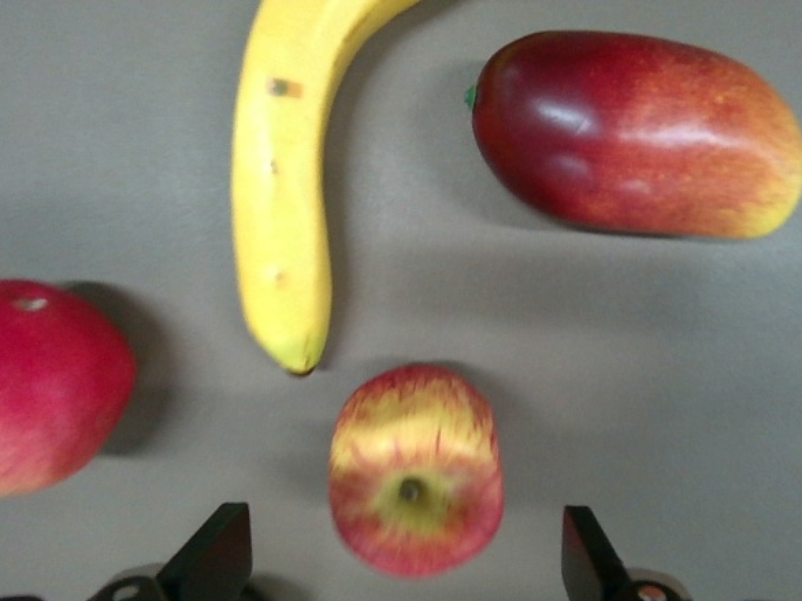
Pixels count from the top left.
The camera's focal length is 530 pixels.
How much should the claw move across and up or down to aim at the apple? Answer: Jog 0.2 centimeters to the right and 1.8 centimeters up.
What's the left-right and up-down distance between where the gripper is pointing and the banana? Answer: Move 4.5 centimeters to the left and 11.5 centimeters up to align with the banana.
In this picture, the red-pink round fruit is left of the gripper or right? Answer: Going by the photo, left.
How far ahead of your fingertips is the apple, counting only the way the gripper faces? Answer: That'd be 1.4 centimeters.
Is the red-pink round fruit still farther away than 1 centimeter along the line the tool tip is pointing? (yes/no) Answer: Yes.
